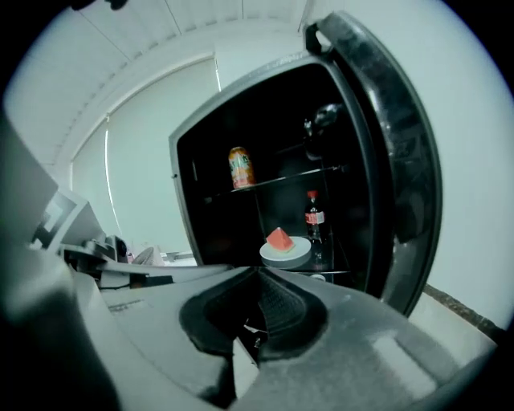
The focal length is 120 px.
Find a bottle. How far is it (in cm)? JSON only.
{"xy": [315, 214], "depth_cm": 31.2}
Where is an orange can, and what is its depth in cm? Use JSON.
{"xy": [242, 168], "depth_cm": 29.7}
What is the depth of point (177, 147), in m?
0.224
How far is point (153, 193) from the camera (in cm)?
92.8
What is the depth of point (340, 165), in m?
0.173
